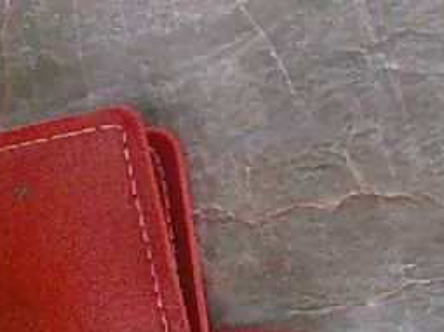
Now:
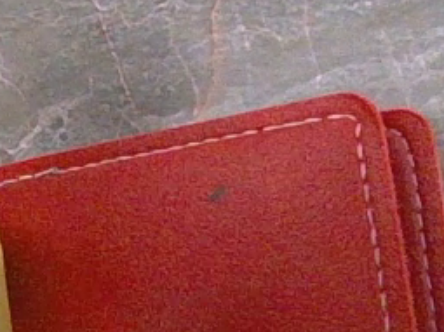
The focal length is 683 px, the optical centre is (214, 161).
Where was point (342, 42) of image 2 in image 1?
[108, 66]
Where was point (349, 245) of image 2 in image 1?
[109, 241]
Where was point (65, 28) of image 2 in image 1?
out of view
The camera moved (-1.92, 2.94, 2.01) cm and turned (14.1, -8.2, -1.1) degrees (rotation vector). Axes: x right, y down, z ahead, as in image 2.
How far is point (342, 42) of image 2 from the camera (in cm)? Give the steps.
Match in image 1: (108, 66)
Lens distortion: small
Without the rotation = (108, 66) rotated by (-14.1, 8.2, 1.1) degrees = (207, 234)
Parallax in y = 234 − 42 = 192 px
Pixels from centre = 234 − 161 = 73 px
Depth = (focal length × move down − pixels from centre × move ahead) / parallax = (683 × 2.94 − 73 × 2.01) / 192 = (2008.02 − 146.73) / 192 = 1861.29 / 192 = 9.7 cm
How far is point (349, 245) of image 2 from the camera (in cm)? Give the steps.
Match in image 1: (109, 241)
Lens distortion: small
Without the rotation = (109, 241) rotated by (-14.1, 8.2, 1.1) degrees = (201, 417)
Parallax in y = 417 − 245 = 172 px
Pixels from centre = 417 − 161 = 256 px
Depth = (focal length × move down − pixels from centre × move ahead) / parallax = (683 × 2.94 − 256 × 2.01) / 172 = (2008.02 − 514.56) / 172 = 1493.46 / 172 = 8.7 cm
